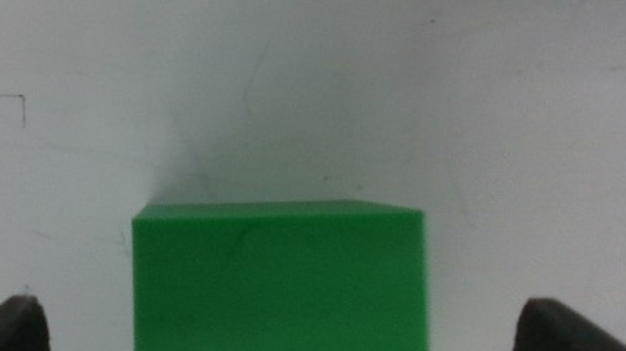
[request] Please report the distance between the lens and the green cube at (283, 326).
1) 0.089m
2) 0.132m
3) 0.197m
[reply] 2) 0.132m
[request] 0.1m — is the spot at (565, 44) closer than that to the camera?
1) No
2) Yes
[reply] 1) No
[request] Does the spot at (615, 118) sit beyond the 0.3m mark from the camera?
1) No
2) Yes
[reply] 1) No
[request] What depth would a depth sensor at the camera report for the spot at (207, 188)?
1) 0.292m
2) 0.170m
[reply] 2) 0.170m
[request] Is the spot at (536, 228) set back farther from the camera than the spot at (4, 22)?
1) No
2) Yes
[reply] 2) Yes
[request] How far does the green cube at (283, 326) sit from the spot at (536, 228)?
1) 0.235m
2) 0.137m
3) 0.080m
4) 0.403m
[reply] 3) 0.080m
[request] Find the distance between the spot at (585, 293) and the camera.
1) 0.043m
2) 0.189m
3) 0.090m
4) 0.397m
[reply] 2) 0.189m
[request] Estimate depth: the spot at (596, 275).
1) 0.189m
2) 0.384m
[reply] 1) 0.189m
